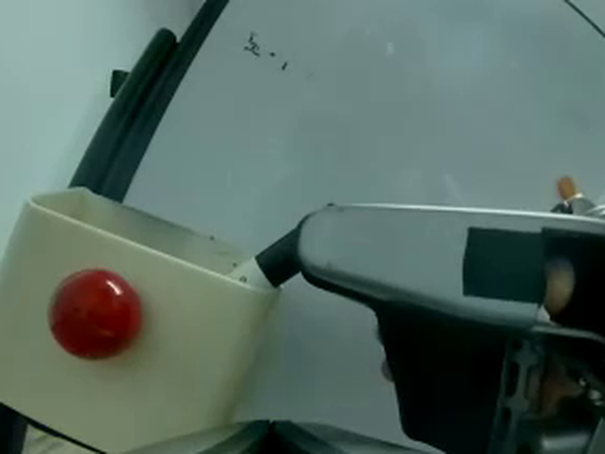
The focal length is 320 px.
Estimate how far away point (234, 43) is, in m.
0.249
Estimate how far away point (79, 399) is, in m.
0.105
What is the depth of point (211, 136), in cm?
23.4
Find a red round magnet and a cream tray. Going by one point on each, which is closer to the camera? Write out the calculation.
Red round magnet: pixel (94, 312), depth ≈ 9.1 cm
Cream tray: pixel (173, 346), depth ≈ 11.1 cm
Compare the depths: 9.1 < 11.1
Closer: red round magnet
